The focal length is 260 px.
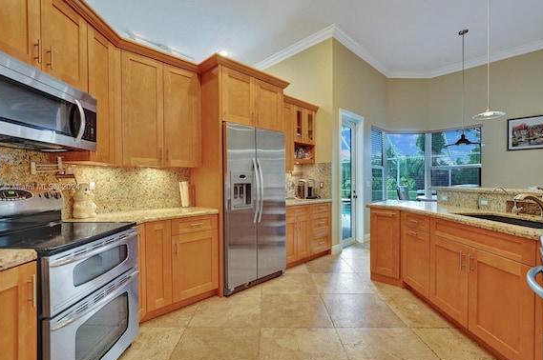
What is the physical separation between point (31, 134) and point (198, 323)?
183 cm

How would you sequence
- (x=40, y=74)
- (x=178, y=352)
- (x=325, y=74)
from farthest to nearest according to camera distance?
(x=325, y=74)
(x=178, y=352)
(x=40, y=74)

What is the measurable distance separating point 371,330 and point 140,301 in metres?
1.93

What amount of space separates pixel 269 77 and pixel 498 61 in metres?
4.79

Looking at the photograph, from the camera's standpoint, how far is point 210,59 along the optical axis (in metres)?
2.70

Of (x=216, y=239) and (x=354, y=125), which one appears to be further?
(x=354, y=125)

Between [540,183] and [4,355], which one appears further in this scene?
[540,183]

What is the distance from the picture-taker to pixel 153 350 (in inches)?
70.8

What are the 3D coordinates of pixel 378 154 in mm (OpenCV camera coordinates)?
(2228, -522, 5445)

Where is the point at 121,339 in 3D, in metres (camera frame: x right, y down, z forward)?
(-1.04, 1.11, 1.69)

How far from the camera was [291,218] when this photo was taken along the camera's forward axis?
3555 millimetres

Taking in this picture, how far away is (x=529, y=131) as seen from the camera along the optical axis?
469 centimetres

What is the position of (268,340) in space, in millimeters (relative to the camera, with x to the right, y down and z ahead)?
(-26, 1249, 1940)

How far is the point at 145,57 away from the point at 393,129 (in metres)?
5.09

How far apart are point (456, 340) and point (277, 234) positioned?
189cm

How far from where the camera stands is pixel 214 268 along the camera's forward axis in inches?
103

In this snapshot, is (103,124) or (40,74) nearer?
(40,74)

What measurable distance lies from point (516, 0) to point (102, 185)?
18.0ft

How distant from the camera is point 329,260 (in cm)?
387

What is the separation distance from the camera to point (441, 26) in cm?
407

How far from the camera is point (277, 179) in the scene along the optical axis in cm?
318

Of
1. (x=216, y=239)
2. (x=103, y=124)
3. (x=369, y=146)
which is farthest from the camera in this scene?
(x=369, y=146)

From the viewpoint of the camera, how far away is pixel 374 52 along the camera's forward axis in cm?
486
